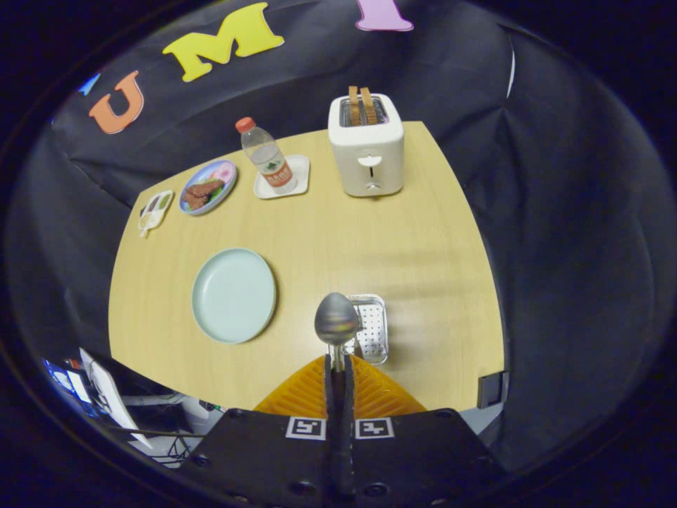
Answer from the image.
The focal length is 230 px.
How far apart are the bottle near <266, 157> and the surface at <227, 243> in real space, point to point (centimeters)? Roughly 23.9 centimetres.
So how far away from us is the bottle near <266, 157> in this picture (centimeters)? Roughly 38.0 centimetres.
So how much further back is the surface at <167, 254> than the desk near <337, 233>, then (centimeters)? Roughly 6.7 centimetres.
